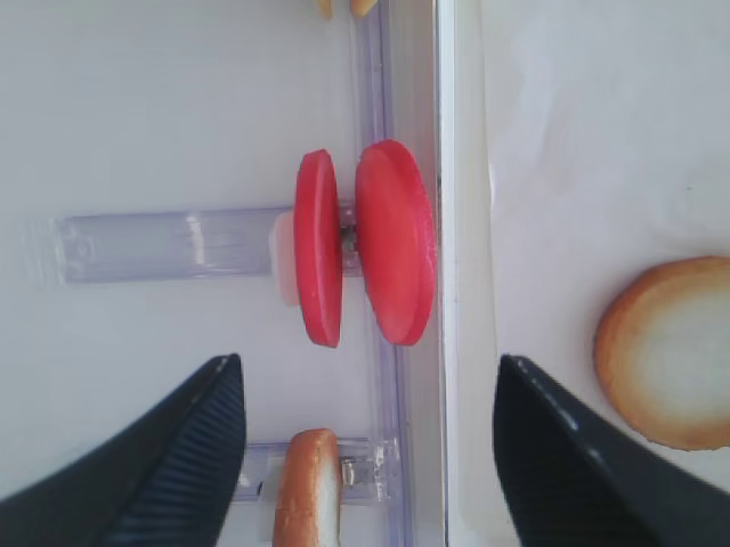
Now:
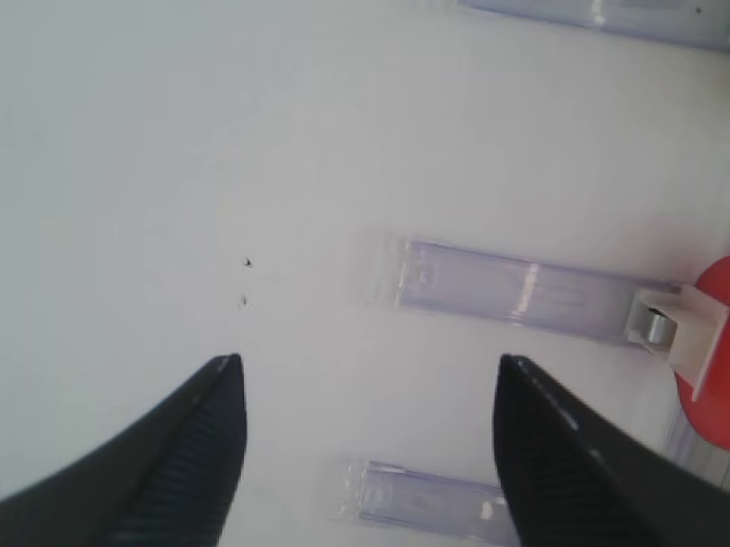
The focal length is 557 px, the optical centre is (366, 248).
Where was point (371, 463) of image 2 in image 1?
hidden
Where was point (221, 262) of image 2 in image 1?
out of view
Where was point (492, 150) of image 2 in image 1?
[104, 110]
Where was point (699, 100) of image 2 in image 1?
[279, 17]
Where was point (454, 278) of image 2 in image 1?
[114, 245]
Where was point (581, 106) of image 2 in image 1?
[171, 48]
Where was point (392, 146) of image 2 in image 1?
[9, 126]
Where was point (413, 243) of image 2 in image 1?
[58, 222]
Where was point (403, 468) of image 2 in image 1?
hidden
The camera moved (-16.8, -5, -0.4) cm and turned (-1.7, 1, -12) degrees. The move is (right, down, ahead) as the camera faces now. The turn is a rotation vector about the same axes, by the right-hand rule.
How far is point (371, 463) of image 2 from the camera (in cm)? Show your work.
Same point in image 1: hidden, so can't triangulate
Depth ≈ 30.3 cm
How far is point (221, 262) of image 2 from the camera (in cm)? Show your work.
Same point in image 1: out of view, so can't triangulate
Depth ≈ 28.2 cm
